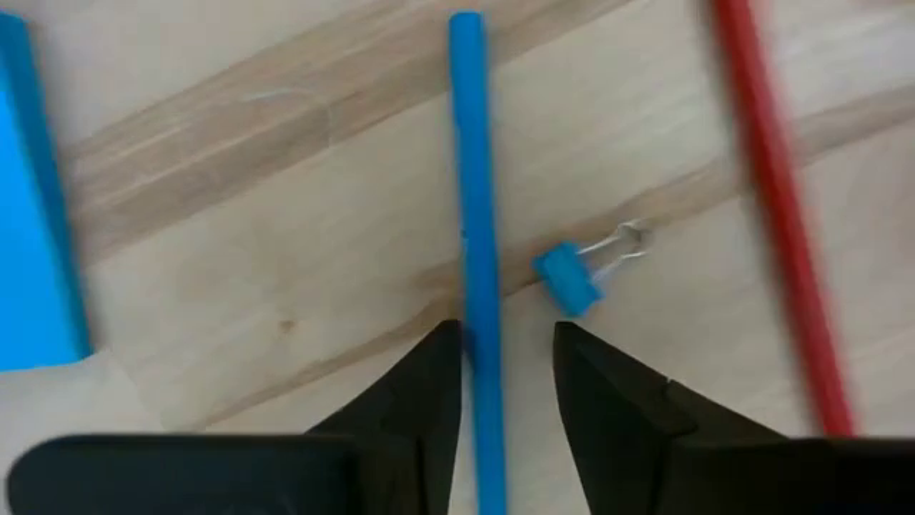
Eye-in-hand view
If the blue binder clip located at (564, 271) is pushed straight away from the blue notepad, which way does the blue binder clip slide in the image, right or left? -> right
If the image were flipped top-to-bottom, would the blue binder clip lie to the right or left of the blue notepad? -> right
